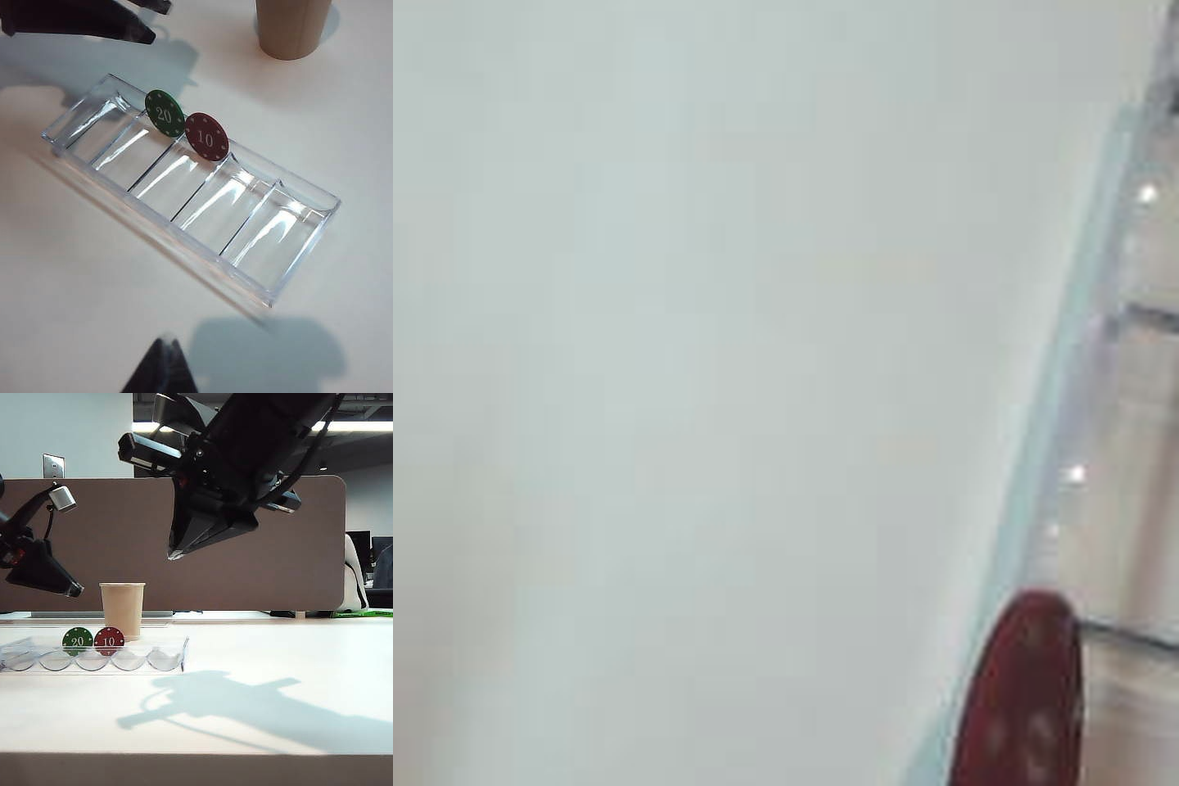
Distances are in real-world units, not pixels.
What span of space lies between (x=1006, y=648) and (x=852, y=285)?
0.255 ft

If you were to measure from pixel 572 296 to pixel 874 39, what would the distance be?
5.8cm

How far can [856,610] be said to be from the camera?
20.4 cm

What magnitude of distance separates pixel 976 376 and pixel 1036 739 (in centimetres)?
6.0

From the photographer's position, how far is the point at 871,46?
24.6 cm

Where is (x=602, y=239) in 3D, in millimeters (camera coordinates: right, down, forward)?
(-25, -21, 233)

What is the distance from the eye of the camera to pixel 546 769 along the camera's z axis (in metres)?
0.198

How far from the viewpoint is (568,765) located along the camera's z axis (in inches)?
7.78

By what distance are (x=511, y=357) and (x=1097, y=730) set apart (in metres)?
0.089

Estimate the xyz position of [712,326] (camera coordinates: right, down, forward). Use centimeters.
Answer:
(-1.0, -0.9, 22.5)

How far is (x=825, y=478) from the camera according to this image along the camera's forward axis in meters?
0.213

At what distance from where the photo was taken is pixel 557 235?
234mm

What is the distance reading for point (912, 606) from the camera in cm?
20.3

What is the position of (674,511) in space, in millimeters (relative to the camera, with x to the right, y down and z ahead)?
(-14, 15, 212)

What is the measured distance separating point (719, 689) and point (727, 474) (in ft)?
0.093

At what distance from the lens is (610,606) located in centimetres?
20.7

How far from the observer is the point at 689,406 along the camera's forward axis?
8.64 inches

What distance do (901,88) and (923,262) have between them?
2.9 cm
